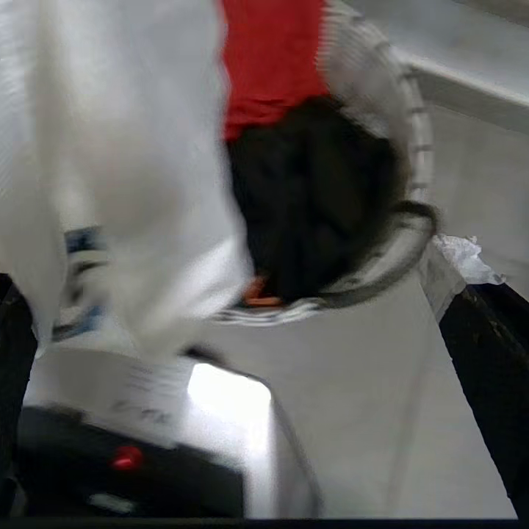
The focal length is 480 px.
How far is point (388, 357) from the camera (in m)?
0.792
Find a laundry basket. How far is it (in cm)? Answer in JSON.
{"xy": [368, 78], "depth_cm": 53.4}
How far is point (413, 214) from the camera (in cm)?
45.3
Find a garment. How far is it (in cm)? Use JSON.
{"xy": [313, 170], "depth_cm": 48.2}
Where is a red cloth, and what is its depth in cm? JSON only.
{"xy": [274, 26], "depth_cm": 44.6}
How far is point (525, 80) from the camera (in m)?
0.755
